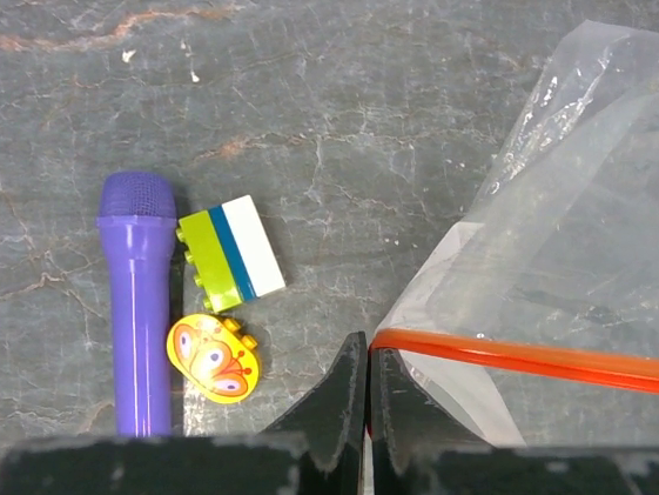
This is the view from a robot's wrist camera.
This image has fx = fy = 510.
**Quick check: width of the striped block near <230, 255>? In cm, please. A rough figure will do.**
I'd estimate 5 cm.

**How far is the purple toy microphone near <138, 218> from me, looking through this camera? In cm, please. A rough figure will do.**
Somewhere near 30 cm.

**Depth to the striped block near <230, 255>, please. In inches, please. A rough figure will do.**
Roughly 13 in from the viewpoint.

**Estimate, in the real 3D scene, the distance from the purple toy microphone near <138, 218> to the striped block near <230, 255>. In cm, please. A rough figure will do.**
approx 6 cm

